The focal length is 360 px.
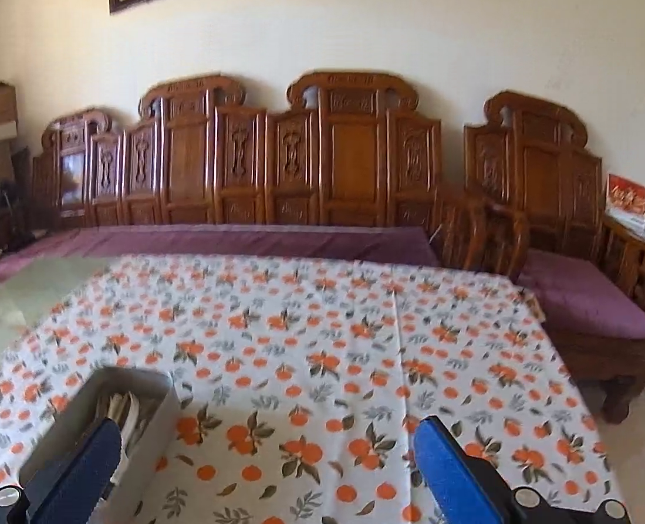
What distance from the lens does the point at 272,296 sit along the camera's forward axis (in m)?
0.678

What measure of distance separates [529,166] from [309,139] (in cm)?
92.3

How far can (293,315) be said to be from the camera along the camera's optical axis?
0.614 metres

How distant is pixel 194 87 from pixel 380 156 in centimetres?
84.5

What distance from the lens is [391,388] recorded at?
1.484ft

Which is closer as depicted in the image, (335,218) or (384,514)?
(384,514)

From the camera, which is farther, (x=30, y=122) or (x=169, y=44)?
(x=30, y=122)

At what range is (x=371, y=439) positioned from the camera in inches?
14.64

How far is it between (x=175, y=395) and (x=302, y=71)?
139.2 cm

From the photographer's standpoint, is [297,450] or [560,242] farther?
[560,242]

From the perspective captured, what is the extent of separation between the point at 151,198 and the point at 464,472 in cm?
168.8

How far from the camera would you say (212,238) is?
130.6 centimetres

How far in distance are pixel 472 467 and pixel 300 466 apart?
305mm

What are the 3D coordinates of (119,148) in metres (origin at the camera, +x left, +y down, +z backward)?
(0.949, -0.595, -1.500)

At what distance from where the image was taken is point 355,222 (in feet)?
4.713

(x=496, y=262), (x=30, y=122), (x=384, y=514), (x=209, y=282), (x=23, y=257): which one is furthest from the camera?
(x=30, y=122)

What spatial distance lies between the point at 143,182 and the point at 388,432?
61.22 inches

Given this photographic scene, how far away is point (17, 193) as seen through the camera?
1.426 metres

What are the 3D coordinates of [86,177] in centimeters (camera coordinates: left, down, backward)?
(117.8, -48.7, -154.2)

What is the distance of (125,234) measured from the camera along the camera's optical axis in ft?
4.620

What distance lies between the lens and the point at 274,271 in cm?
78.0

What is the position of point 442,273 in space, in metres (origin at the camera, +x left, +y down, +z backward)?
(-0.277, 0.018, -0.802)

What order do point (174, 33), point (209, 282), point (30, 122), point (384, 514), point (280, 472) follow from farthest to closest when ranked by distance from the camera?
point (30, 122) > point (174, 33) > point (209, 282) > point (280, 472) > point (384, 514)
